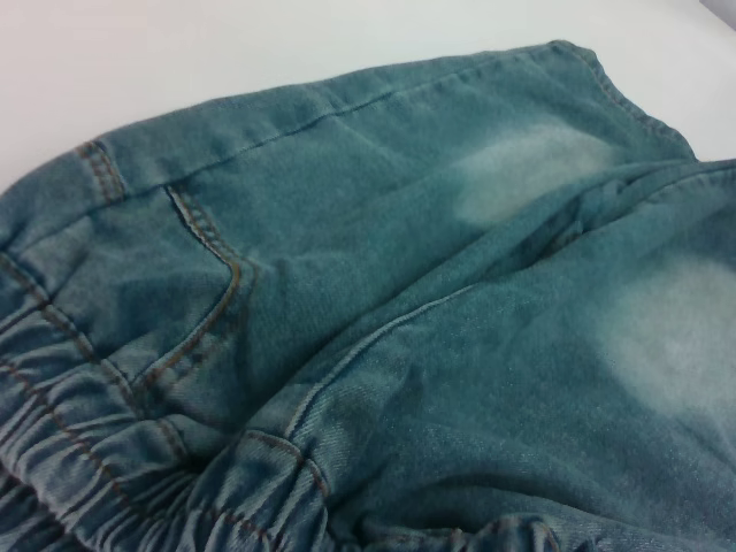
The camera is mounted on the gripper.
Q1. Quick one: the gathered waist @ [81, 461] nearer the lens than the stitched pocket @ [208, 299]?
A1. Yes

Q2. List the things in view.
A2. Denim pants, a pale surface

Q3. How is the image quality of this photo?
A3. It is somewhat soft and grainy, with a hazy look.

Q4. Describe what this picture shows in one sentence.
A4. A pair of blue denim pants with a gathered elastic waistband and faded patches on the legs lies on a pale surface.

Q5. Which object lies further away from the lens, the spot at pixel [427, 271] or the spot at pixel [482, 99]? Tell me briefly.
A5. The spot at pixel [482, 99], I'd say.

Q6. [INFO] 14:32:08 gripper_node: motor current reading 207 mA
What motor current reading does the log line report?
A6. 207 mA

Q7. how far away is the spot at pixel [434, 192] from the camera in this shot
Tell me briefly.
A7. 33.6 centimeters.

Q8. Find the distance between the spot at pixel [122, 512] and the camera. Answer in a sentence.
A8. It's 19.8 centimeters away.

